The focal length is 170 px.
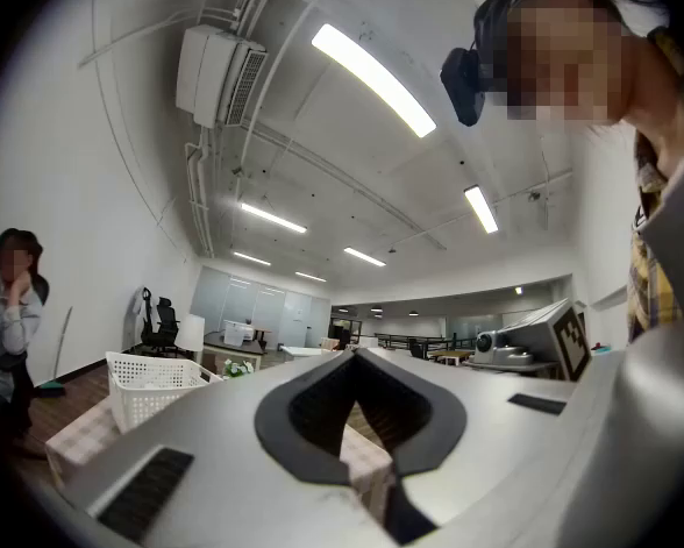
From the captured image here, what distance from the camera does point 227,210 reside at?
4085mm

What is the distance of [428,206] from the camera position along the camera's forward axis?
9.435 ft

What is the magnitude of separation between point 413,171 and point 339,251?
380.7cm

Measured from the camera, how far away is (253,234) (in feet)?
17.438

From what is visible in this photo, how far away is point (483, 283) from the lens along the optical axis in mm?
3236

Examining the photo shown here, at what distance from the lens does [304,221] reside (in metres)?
4.282

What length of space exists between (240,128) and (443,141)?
2.860m

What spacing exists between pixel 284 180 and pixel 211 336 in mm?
2841

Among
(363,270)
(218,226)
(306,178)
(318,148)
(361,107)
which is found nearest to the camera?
(361,107)

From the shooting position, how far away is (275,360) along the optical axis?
4619mm

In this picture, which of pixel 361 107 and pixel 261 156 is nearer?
pixel 361 107

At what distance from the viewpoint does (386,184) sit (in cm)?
259.0

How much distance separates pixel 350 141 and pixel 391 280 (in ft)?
13.845

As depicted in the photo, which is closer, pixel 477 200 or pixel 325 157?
pixel 477 200

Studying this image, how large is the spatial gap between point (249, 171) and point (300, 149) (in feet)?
4.525

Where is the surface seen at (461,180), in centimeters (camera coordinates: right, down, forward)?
(184.9, -143.8, 214.6)

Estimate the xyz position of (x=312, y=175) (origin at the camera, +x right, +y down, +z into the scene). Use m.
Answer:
(-0.537, -1.717, 2.755)

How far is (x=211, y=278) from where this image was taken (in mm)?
5340

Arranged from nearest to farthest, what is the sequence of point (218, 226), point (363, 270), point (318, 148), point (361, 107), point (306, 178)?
point (361, 107)
point (318, 148)
point (306, 178)
point (218, 226)
point (363, 270)

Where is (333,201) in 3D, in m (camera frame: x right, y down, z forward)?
(-0.189, -1.474, 3.383)

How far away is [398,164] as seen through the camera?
218.1 cm

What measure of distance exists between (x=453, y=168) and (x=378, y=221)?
6.653ft

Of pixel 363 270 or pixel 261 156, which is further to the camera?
pixel 363 270
